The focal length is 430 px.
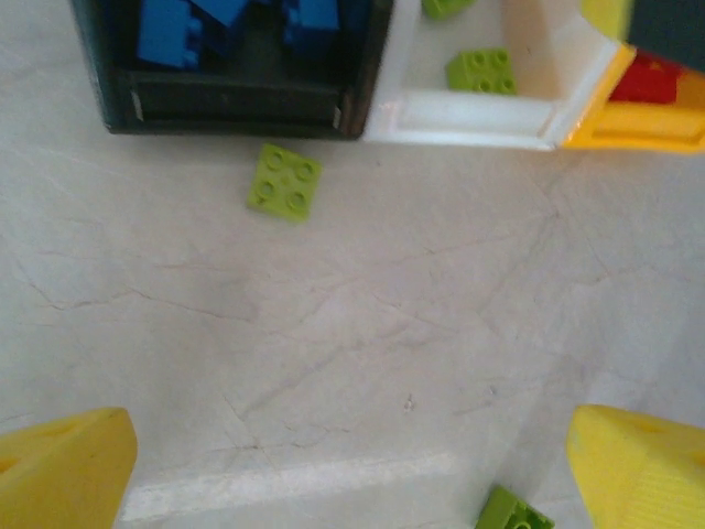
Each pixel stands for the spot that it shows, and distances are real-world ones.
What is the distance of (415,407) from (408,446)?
0.023 m

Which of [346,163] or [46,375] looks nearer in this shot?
[46,375]

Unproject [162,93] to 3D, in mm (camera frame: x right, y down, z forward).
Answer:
(-79, -75, 185)

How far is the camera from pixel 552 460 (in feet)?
0.914

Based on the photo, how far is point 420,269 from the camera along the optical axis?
25.9cm

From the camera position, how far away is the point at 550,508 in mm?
277

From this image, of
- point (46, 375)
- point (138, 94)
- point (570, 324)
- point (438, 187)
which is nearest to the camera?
point (138, 94)

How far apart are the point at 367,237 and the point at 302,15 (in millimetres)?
119

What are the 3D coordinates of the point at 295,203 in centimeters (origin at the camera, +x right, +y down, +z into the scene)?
(-2.6, -3.2, 22.2)

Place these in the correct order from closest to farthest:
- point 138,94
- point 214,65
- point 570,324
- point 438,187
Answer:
point 138,94, point 214,65, point 438,187, point 570,324

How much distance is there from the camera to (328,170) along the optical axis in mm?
246

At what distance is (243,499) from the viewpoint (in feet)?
0.742

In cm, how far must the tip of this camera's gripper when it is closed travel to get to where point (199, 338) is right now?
15.2

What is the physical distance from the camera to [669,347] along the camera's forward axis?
31.0 centimetres

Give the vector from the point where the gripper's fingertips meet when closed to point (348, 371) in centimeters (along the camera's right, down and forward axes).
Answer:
(0.1, 2.5, 15.2)

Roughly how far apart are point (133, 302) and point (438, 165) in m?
0.189

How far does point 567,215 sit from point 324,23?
7.79 inches

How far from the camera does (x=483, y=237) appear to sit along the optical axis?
0.272 m

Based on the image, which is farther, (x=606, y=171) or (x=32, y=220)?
(x=606, y=171)

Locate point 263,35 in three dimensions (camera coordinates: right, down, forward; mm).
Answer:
(-45, -126, 236)

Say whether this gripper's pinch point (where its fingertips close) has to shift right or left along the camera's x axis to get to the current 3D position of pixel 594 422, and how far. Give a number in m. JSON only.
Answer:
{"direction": "right", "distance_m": 0.048}

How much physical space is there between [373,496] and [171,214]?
0.630 ft

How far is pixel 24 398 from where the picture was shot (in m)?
0.202

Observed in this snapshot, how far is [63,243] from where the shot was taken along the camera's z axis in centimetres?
20.9

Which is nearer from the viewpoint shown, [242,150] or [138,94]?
[138,94]

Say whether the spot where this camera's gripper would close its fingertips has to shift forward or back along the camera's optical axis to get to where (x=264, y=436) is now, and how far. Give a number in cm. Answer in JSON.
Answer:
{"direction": "forward", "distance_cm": 13.8}

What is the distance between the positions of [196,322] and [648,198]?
318 mm
